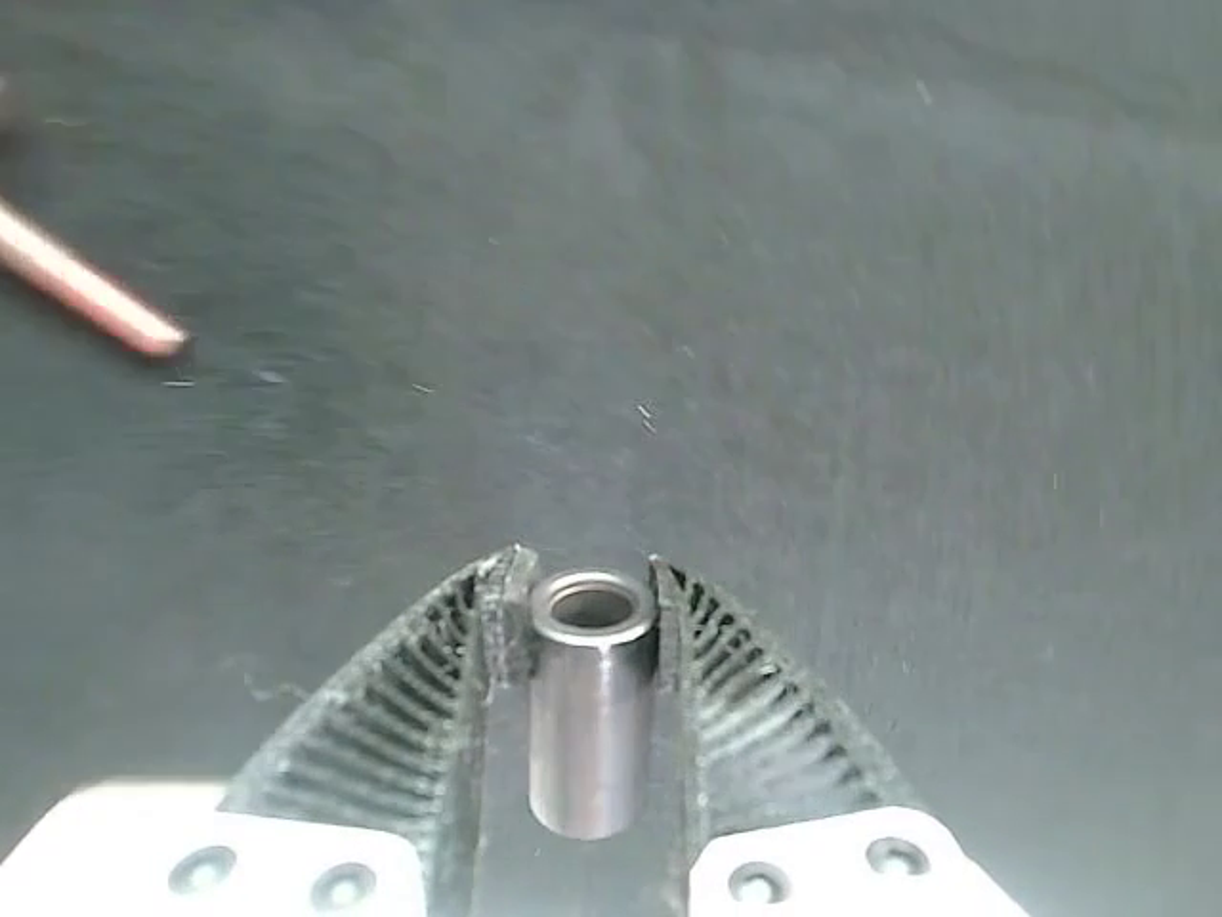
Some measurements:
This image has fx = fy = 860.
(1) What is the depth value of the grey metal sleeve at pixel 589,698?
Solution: Around 117 millimeters.
